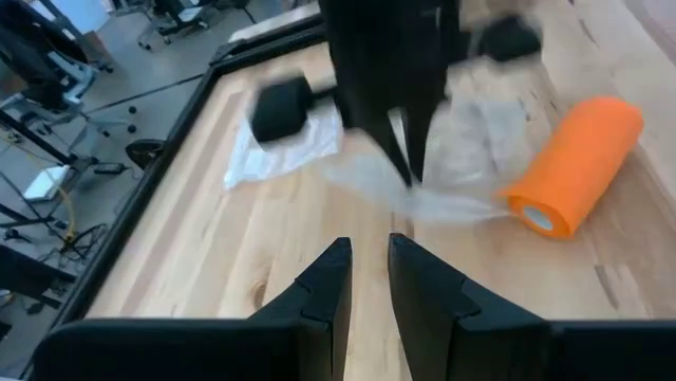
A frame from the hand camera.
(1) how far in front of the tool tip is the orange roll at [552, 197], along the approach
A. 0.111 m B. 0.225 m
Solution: A. 0.111 m
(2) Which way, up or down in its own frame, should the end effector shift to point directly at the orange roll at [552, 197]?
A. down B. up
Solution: A. down
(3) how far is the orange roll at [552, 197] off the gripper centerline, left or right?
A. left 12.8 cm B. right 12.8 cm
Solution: B. right 12.8 cm
